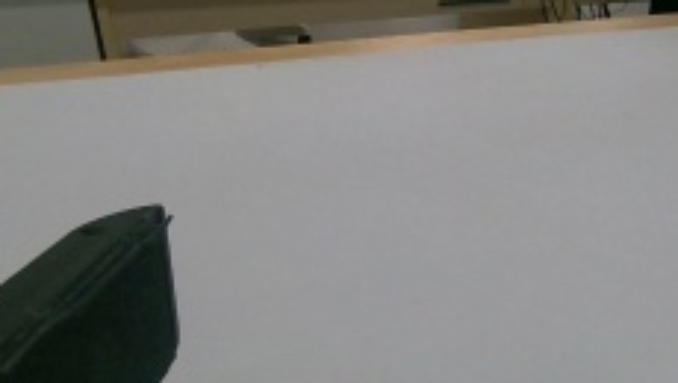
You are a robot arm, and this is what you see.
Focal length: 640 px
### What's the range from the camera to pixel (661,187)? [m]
Around 0.314 m.

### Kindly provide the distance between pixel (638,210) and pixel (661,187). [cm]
Straight line: 3.2 cm.

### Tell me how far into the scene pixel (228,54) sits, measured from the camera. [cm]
It's 54.4 cm away.

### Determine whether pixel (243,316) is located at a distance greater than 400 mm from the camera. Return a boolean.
false

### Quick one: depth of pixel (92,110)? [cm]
The depth is 39.8 cm.

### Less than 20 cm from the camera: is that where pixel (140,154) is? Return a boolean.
false

